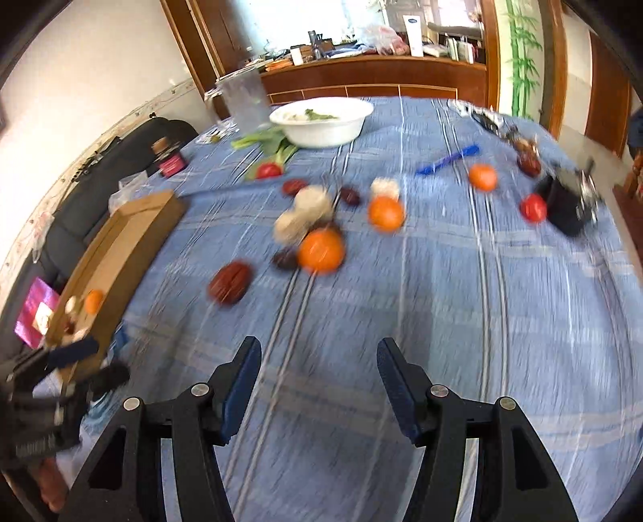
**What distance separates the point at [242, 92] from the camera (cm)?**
Approx. 33.1 centimetres

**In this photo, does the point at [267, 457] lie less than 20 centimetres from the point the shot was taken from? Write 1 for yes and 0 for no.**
1

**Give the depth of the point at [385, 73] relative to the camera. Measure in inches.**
Approx. 23.6 inches

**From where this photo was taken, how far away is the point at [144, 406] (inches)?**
Approx. 2.4 inches

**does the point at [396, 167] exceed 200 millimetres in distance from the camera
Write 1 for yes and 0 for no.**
1

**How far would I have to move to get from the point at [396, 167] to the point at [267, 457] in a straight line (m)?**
Approx. 0.306 metres

